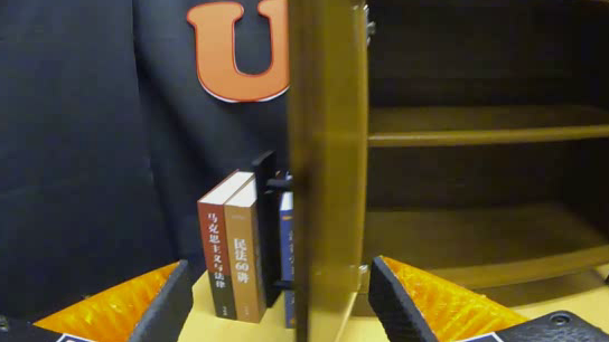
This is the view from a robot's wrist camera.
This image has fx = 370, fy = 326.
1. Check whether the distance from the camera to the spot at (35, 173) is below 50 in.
Yes
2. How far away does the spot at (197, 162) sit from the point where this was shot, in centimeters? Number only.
98.9
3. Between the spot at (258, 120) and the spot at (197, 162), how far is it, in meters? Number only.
0.230
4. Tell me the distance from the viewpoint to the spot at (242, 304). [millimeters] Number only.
566
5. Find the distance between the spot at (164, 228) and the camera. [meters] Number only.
0.982
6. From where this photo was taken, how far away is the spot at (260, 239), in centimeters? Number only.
52.2
